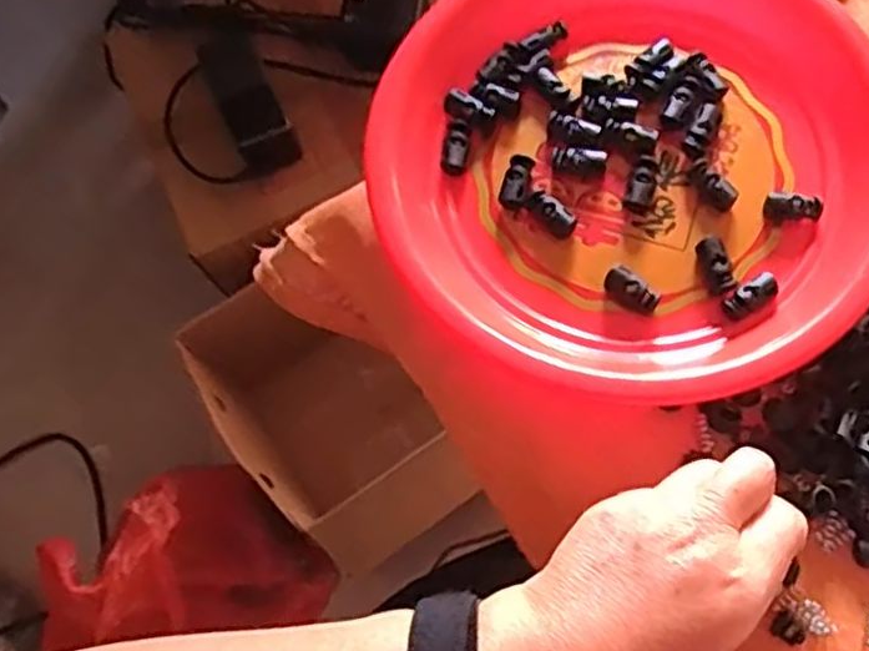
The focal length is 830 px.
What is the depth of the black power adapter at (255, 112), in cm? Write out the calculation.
Opposite edges: (215, 32), (279, 170)
True size ≈ 14.3 cm
Size in pixels = √((279 − 215)² + (170 − 32)²) = 152 px
Depth = focal length × true size / size in pixels = 830 × 14.3 / 152 = 78.1 cm
